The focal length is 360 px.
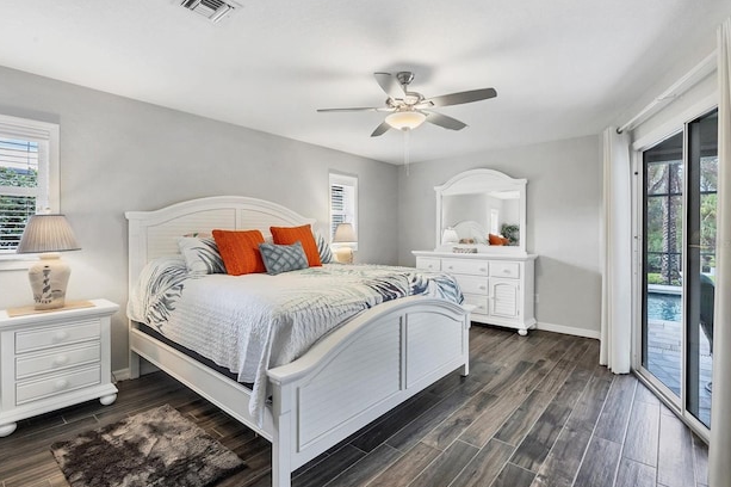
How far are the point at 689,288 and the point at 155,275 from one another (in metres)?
3.89

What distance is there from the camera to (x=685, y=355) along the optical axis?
2.44m

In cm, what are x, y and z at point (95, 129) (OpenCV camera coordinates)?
(-221, -94, 300)

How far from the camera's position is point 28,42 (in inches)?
89.2

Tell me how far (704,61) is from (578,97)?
1235mm

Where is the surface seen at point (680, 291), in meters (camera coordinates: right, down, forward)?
(2.28, 0.35, 2.62)

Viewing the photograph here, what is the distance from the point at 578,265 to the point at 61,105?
17.8ft

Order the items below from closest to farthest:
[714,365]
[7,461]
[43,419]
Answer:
[714,365], [7,461], [43,419]

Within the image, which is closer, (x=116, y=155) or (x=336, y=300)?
(x=336, y=300)

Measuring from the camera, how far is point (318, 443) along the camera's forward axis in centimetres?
185

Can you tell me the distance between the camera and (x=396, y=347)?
2360 millimetres

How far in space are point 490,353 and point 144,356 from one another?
3203 mm

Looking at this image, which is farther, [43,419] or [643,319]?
[643,319]

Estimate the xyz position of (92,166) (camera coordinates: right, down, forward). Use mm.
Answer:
(-2228, -627, 2978)

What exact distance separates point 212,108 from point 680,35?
3535 mm

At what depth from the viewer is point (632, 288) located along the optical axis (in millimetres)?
3265

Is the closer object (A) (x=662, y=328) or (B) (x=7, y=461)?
(B) (x=7, y=461)

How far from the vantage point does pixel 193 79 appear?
2.80 metres

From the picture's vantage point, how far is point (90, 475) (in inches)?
74.2

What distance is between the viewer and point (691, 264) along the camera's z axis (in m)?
2.43

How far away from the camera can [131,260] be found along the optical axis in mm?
3147

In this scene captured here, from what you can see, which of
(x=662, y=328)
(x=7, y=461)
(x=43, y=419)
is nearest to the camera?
(x=7, y=461)

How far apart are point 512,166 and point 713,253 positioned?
3.00m
